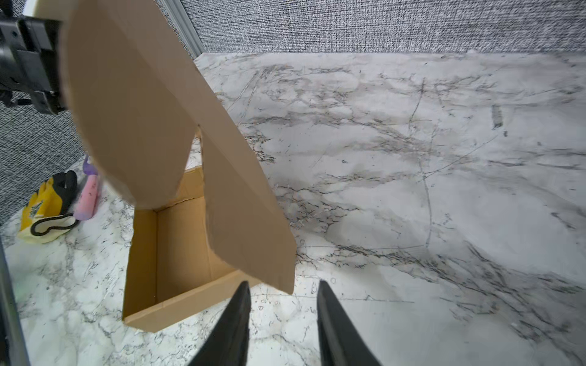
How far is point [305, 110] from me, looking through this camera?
39.7 cm.
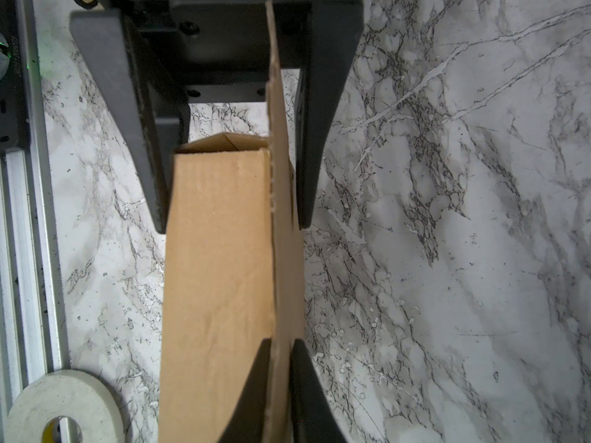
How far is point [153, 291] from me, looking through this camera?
25.5 cm.
